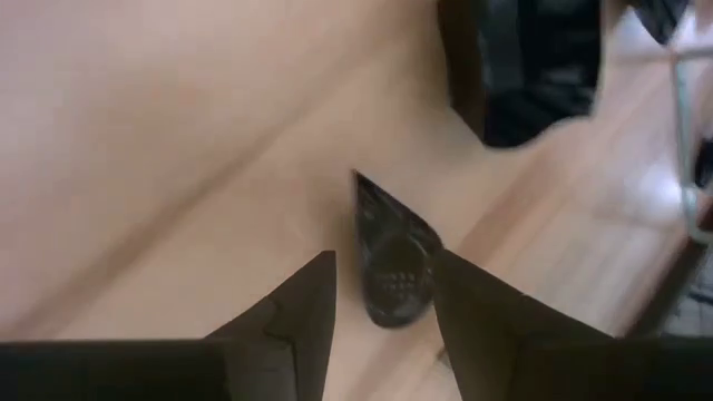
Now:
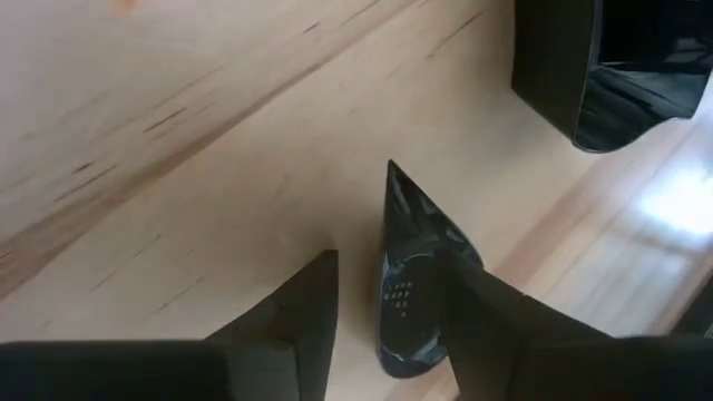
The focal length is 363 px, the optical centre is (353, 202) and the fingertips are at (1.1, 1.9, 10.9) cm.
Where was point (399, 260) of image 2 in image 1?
[376, 246]
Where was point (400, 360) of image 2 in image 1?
[384, 315]
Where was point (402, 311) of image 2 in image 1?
[383, 284]
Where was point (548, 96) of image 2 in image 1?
[469, 113]
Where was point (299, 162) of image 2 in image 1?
[296, 176]
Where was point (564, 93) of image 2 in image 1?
[476, 113]
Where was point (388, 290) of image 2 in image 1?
[369, 266]
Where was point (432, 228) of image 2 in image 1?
[398, 221]
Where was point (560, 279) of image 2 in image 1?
[522, 252]
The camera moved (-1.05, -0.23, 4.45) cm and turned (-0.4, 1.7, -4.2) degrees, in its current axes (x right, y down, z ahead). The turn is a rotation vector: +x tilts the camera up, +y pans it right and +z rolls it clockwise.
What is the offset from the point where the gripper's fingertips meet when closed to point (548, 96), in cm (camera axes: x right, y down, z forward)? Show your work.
Same point in image 1: (469, 113)
Lens distortion: small
Corrected for the turn = (469, 113) rotated by (0.4, -1.7, 4.2) degrees = (464, 119)
Disparity in x = 464 - 548 = -84 px
Pixels from centre = 464 - 353 = 111 px
Depth = (focal length × move right - pixels from centre × move ahead) / disparity = (363 × (-1.05) - 111 × 4.45) / (-84) = (-381.15 - 493.95) / (-84) = -875.1 / (-84) = 10.4 cm
Right of the camera = (x - centre x) × depth / focal length = (548 - 353) × 10.4 / 363 = 5.6 cm
Down from the camera = (y - centre y) × depth / focal length = (96 - 202) × 10.4 / 363 = -3.0 cm
From the fingertips = (right, down, depth) - fingertips = (5.6, -3.0, 10.4) - (1.1, 1.9, 10.9) = (4.5, -4.9, -0.5) cm
Is that point where the fingertips would close? no
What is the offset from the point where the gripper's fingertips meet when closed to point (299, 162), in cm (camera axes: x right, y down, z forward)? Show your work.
Same point in image 1: (296, 176)
Lens distortion: small, but the shift is too small to rely on once the turn is undone
Estimated depth ≈ 9.3 cm
Right of the camera = (x - centre x) × depth / focal length = (299 - 353) × 9.3 / 363 = -1.4 cm
Down from the camera = (y - centre y) × depth / focal length = (162 - 202) × 9.3 / 363 = -1.0 cm
From the fingertips = (right, down, depth) - fingertips = (-1.4, -1.0, 9.3) - (1.1, 1.9, 10.9) = (-2.5, -2.9, -1.6) cm
Is that point where the fingertips would close? no
